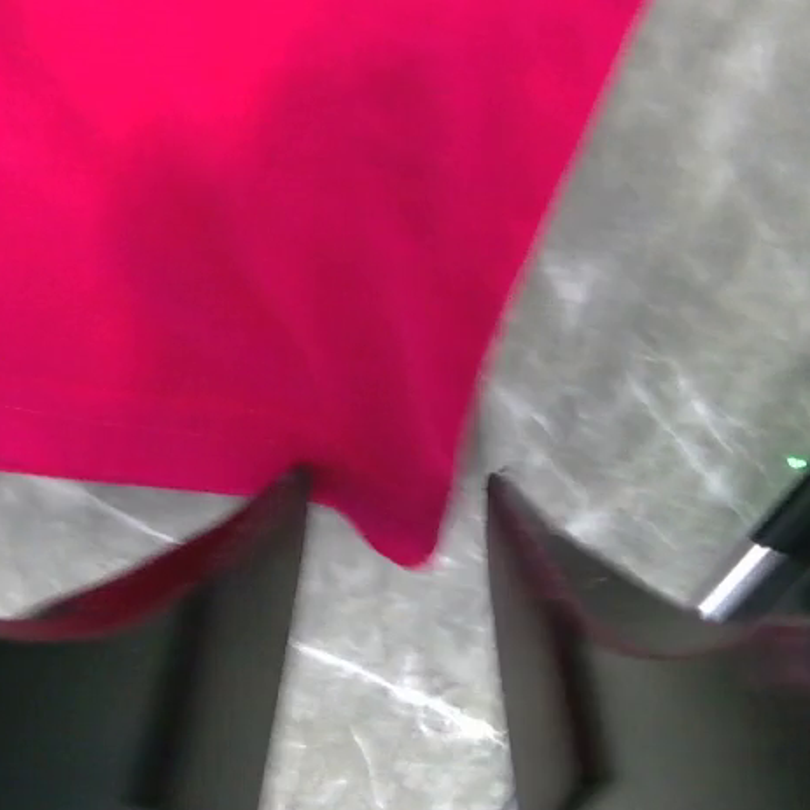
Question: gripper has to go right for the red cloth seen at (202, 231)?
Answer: no

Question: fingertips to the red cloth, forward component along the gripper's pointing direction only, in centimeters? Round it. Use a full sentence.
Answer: Moving straight along its axis, the tool tip reaches the level of the red cloth after 2 cm.

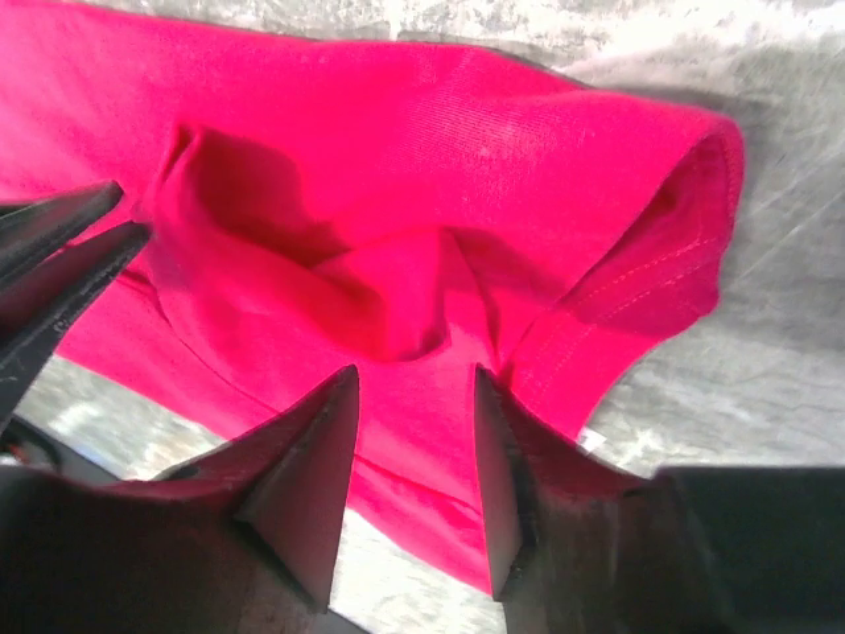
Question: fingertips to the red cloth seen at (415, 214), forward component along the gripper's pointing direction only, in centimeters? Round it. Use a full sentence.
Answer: Moving straight along its axis, the tool tip reaches the level of the red cloth after 4 cm.

